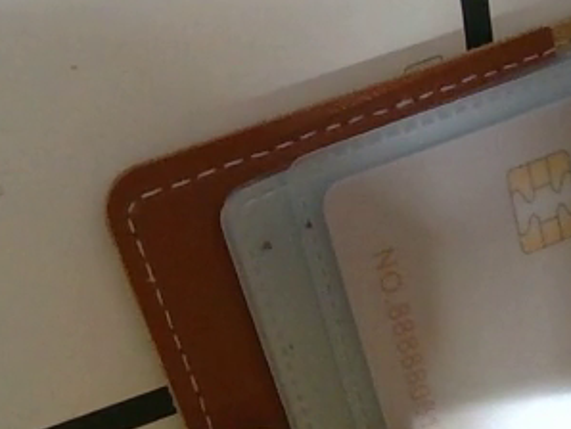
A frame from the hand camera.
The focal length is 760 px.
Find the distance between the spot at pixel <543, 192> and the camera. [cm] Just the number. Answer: 9
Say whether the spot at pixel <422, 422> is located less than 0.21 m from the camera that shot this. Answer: yes
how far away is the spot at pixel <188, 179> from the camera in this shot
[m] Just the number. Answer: 0.08
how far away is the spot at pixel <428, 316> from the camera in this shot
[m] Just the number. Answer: 0.09
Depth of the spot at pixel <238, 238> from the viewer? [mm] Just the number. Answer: 82
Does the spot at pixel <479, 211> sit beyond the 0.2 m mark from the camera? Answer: no
